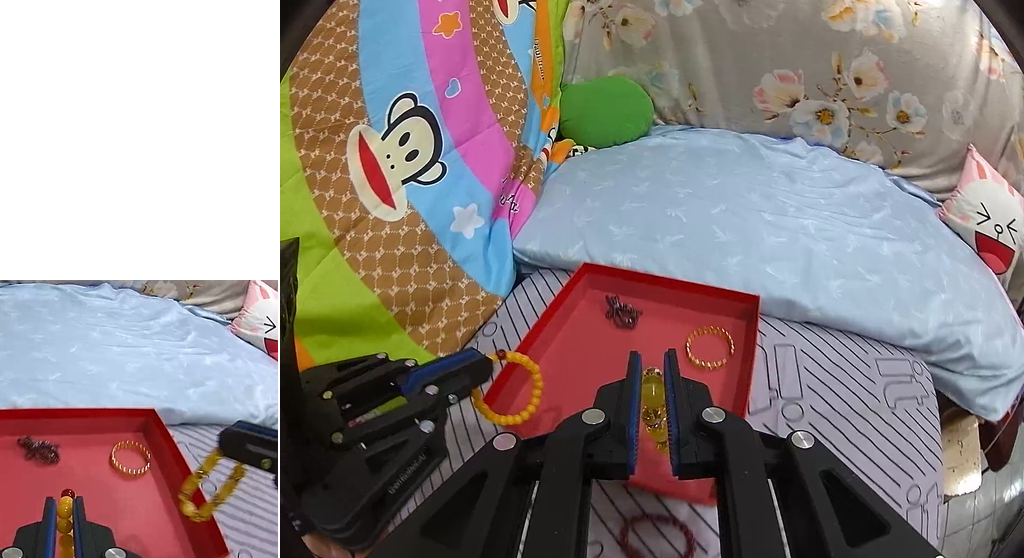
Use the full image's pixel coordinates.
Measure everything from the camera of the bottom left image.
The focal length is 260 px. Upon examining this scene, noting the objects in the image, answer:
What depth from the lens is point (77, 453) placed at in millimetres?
348

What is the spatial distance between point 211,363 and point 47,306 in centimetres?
52.3

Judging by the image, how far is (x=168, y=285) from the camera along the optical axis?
43.06 inches

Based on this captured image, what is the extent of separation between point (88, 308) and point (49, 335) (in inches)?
11.91

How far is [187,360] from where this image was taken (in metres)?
0.640

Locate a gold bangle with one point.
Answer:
[130,459]

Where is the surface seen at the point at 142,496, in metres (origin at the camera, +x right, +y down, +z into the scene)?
(0.007, 0.097, 0.321)

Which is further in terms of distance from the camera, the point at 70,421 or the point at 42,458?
the point at 70,421

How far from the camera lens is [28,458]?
0.313 m

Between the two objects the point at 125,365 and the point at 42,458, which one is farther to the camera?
the point at 125,365

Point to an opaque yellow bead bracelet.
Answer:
[64, 534]

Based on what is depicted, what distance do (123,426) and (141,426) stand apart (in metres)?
0.030

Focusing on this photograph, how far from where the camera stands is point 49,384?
396 millimetres

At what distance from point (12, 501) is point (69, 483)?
7.4 cm

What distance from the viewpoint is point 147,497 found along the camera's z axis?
1.057 feet

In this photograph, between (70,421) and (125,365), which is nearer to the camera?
(70,421)

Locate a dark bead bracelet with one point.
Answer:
(39, 450)

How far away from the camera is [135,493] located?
321 millimetres

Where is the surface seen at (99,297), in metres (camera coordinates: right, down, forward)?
(-0.126, -0.469, 0.920)

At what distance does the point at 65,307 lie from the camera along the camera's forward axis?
2.518 feet
